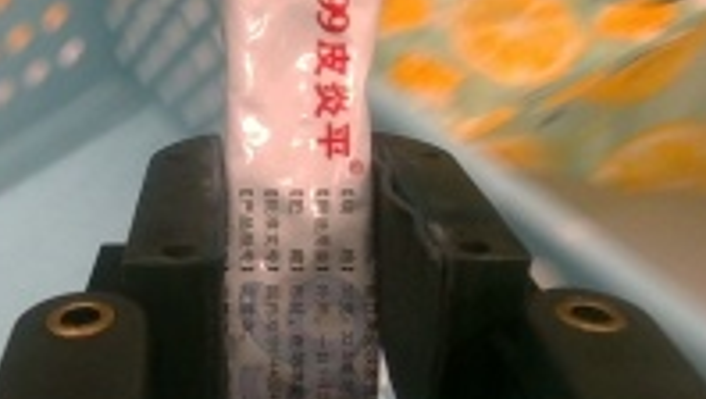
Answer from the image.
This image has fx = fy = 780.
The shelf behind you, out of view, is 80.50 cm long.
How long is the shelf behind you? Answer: 80.50 cm
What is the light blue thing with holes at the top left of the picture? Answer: A plastic basket
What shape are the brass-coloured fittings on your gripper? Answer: Round rings
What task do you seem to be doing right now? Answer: Gripping and moving an ointment tube
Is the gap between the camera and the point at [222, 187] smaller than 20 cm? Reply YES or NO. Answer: YES
